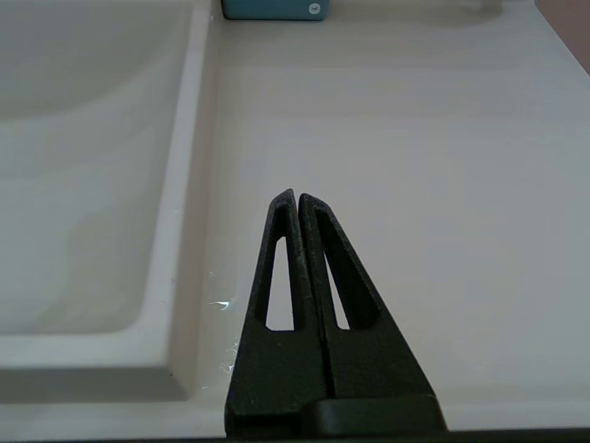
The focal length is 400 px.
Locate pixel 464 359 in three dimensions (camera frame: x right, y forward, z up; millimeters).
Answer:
(104, 250, -86)

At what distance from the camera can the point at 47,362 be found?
0.568 ft

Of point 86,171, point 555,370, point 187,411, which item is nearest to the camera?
point 187,411

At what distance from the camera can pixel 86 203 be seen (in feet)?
1.112

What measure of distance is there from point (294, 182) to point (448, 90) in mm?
192

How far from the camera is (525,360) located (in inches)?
9.93

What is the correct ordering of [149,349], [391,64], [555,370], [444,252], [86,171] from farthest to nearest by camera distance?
[391,64] → [86,171] → [444,252] → [555,370] → [149,349]

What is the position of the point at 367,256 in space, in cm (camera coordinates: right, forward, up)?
(5.1, 28.7, -2.5)

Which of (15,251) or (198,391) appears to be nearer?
(198,391)

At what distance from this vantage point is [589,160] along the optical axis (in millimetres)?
352

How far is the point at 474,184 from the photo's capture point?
33.0cm

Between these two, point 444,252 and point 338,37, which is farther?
point 338,37

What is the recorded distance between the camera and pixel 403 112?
37.3 centimetres

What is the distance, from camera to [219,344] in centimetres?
24.8

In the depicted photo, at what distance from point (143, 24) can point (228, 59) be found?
0.086 meters

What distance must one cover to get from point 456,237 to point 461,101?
6.14 inches

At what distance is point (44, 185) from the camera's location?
14.06 inches

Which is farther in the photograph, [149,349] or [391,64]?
[391,64]

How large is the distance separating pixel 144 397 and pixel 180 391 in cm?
2.3

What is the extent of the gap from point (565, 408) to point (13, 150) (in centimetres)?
50.2

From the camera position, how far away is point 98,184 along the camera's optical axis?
1.144 ft

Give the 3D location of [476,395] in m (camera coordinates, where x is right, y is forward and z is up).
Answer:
(0.107, 0.239, -0.103)

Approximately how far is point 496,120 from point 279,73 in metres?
0.209
